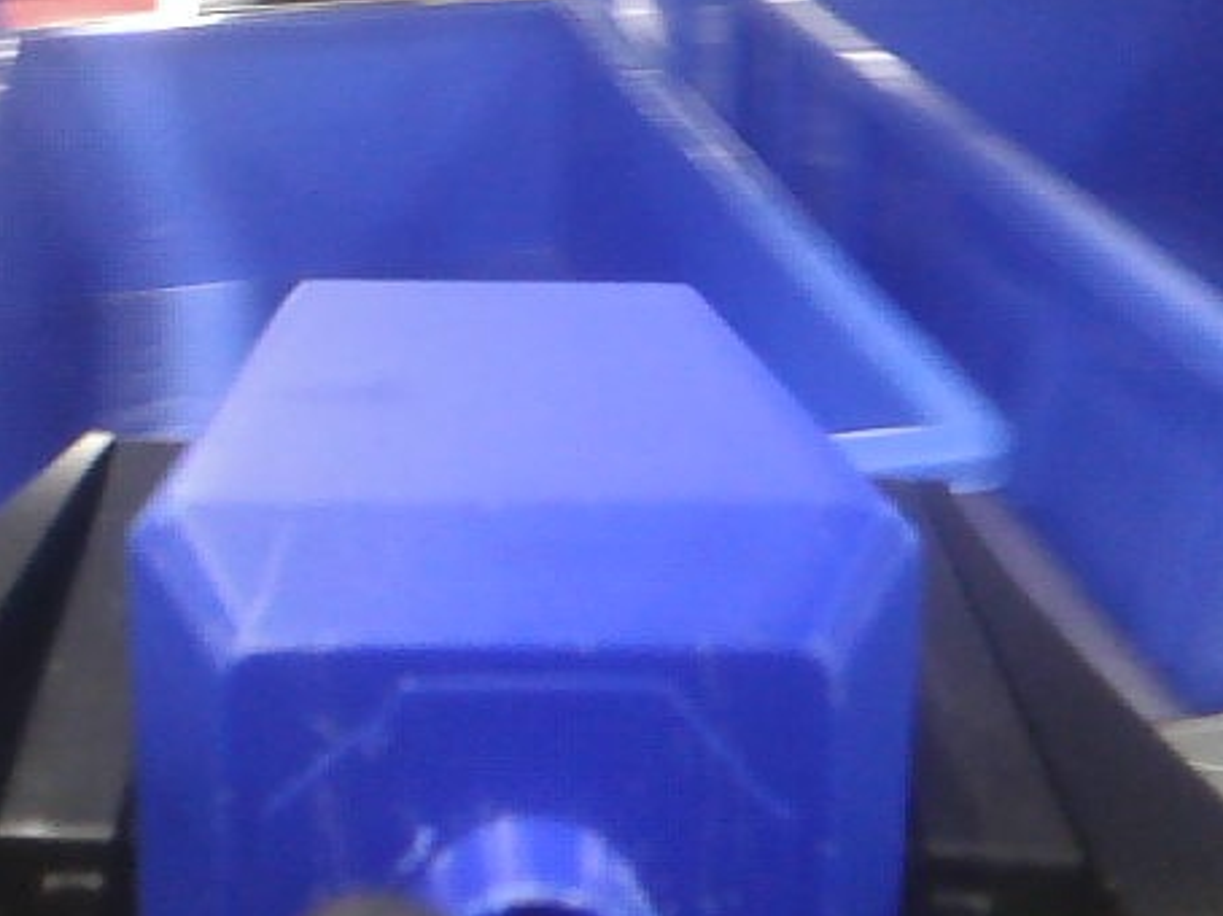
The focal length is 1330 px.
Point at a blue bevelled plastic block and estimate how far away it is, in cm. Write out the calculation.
Position in the image: (526, 626)
Edge pixels: (136, 626), (914, 626)
Span in pixels = 914 − 136 = 778 px
Actual span ≈ 4.4 cm
Depth = focal length × actual span / span in pixels = 1330 × 4.4 / 778 = 7.5 cm
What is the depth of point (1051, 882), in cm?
7.4
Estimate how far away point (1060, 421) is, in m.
0.56
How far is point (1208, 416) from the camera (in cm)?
47.4
